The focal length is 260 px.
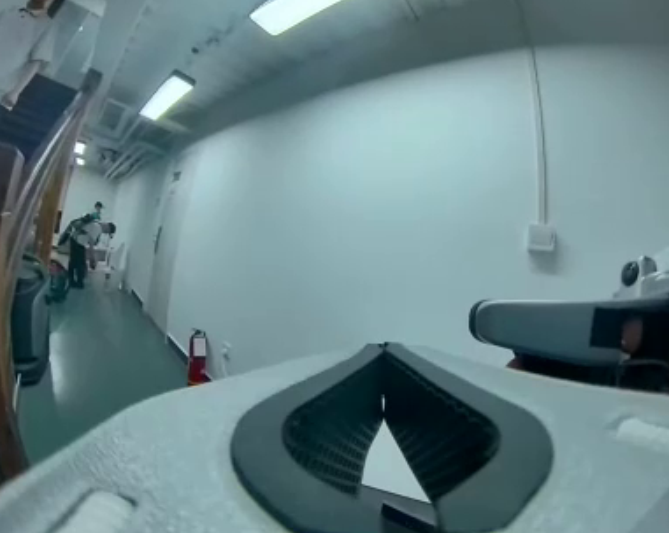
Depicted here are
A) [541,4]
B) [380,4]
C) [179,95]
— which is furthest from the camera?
[179,95]

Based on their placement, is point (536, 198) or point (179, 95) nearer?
point (536, 198)

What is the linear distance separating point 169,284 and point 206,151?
1490mm

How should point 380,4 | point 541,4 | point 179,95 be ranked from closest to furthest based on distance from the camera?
point 541,4, point 380,4, point 179,95

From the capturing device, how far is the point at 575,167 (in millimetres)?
628

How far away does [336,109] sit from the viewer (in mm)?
1397

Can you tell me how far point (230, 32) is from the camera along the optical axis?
4.831 feet

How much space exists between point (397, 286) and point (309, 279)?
51.0cm

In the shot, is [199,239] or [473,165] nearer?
[473,165]

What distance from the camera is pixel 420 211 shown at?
3.336ft

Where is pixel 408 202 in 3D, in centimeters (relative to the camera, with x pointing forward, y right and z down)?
(105.6, 30.6, -26.7)

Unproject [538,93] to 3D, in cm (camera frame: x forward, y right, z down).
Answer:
(69.0, 77.7, -65.7)

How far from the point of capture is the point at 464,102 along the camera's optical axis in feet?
2.934

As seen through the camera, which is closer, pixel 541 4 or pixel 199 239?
pixel 541 4

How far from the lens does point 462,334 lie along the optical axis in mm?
888

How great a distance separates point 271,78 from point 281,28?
1.103m

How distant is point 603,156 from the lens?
559 mm

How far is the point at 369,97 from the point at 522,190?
37.71 inches

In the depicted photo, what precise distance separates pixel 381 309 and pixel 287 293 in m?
0.615

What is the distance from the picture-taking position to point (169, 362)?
95.43 inches

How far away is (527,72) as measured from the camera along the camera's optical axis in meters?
0.708

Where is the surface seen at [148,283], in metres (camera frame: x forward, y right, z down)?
(3.469, -2.568, 0.305)

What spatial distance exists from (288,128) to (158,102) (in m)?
1.515
